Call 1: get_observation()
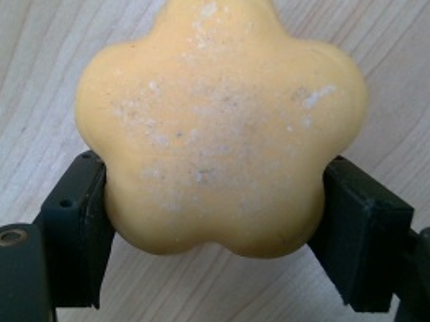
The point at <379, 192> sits three inches from the camera.
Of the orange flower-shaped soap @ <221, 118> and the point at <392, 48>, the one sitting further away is the point at <392, 48>.
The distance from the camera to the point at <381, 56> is five inches.
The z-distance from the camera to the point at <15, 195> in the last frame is five inches.
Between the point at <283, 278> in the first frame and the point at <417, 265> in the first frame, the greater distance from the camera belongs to the point at <283, 278> in the first frame.
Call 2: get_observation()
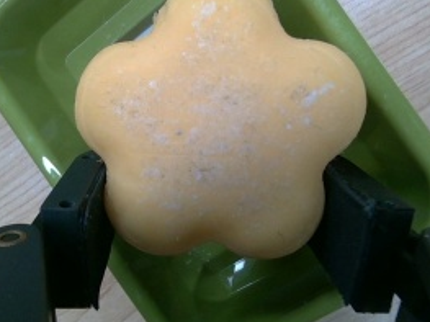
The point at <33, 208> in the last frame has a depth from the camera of six inches.
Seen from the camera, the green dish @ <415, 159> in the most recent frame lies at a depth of four inches.
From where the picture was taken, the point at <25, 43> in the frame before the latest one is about five inches away.
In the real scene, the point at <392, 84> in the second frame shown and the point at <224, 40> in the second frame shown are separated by two inches, point to point.
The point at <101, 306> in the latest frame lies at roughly six inches from the camera.
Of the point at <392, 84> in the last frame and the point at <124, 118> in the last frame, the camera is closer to the point at <124, 118> in the last frame.
